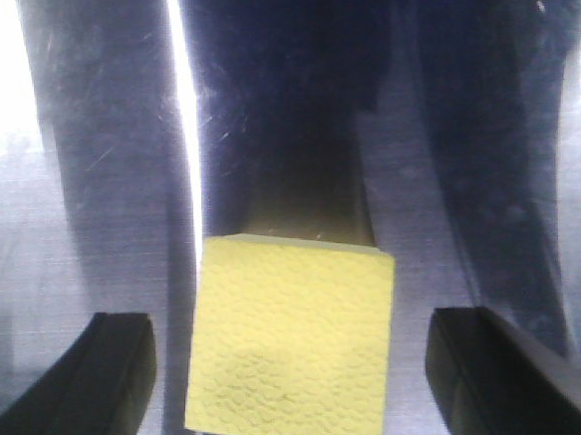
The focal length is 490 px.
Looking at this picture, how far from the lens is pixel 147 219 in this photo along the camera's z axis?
0.703ft

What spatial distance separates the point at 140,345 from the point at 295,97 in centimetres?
13.5

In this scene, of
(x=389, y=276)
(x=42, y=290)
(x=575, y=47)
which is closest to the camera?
(x=389, y=276)

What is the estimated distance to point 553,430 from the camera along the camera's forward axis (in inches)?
2.82

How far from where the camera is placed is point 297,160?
0.207 meters

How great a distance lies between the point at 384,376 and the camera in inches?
5.73

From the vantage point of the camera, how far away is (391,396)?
206mm

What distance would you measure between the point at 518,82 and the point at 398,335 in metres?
0.114

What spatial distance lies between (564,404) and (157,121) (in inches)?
7.21

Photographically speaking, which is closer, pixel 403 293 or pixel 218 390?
pixel 218 390

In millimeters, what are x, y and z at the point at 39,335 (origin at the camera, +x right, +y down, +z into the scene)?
(-109, 52, 217)

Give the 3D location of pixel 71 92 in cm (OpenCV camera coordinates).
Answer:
(-9.5, -5.5, 21.5)

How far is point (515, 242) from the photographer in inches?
7.85

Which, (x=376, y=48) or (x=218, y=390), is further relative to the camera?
(x=376, y=48)

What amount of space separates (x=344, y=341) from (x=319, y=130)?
95mm

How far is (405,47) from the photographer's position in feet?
0.661

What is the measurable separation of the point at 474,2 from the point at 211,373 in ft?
0.566

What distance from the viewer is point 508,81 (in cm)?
19.8

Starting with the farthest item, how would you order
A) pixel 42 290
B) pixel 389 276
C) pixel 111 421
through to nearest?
pixel 42 290
pixel 389 276
pixel 111 421

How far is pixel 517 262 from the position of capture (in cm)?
19.9

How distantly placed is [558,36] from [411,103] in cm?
6.3

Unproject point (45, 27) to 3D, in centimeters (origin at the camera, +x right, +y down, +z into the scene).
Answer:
(-10.7, -8.3, 21.5)

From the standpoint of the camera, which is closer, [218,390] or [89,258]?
[218,390]
